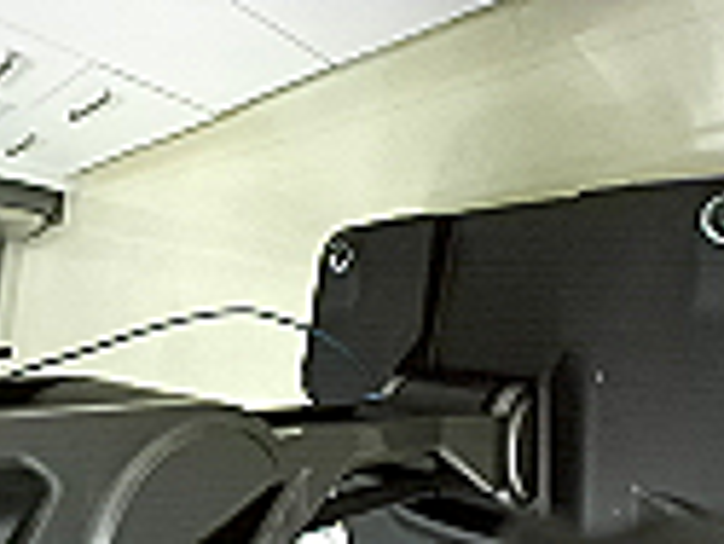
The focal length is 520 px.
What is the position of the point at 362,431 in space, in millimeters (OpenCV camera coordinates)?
(0, 123, 404)

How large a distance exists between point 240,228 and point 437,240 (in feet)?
3.009

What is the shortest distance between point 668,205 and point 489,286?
0.246 meters

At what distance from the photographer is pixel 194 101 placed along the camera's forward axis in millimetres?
1457

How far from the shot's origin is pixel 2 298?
3.022 metres

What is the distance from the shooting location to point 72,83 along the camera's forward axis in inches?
55.73

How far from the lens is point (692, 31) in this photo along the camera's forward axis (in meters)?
0.800

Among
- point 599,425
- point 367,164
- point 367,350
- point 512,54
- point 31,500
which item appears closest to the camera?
point 31,500

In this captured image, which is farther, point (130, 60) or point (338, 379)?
point (130, 60)

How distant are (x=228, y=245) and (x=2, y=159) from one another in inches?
49.27

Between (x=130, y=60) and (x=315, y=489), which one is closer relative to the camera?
(x=315, y=489)

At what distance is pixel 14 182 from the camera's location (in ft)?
7.813

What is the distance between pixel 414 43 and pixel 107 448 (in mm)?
1136

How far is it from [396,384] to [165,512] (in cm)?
41.3

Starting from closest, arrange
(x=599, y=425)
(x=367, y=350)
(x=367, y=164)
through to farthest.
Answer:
(x=599, y=425) → (x=367, y=350) → (x=367, y=164)

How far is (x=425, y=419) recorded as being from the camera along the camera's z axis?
0.458 meters

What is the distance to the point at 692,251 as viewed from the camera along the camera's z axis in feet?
1.696

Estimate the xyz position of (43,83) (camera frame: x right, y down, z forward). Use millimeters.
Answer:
(-847, -503, 1435)

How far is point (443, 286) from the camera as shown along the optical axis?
75.1 centimetres

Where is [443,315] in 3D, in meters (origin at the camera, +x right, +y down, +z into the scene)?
(0.116, 0.062, 0.742)

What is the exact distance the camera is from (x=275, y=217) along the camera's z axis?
1.442 metres

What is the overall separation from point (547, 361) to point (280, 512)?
16.09 inches

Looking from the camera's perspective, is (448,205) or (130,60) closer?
(448,205)
